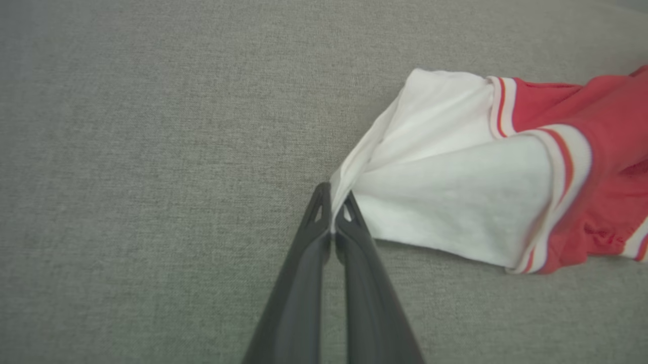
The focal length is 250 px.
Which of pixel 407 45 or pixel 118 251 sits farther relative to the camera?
pixel 407 45

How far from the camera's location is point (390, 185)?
117 mm

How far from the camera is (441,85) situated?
0.145 metres

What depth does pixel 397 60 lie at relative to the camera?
17.3cm

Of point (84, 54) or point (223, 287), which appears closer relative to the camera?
point (223, 287)

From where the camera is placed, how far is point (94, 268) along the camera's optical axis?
0.105 metres

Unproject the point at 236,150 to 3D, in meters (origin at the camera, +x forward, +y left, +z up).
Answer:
(0.133, 0.047, 0.013)

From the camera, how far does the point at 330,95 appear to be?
0.504 feet

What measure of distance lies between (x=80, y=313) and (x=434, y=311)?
15.6 centimetres

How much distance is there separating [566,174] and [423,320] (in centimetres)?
9.2

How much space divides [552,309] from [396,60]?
17.1 centimetres

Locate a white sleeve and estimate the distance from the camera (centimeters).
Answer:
[445,192], 11.4 centimeters

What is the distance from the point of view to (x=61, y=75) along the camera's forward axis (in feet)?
0.476

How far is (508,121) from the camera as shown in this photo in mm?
151

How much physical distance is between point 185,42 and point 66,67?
7.5cm

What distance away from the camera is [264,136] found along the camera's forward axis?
5.41 inches

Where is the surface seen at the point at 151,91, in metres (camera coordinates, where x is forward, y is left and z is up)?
(0.144, 0.102, 0.049)
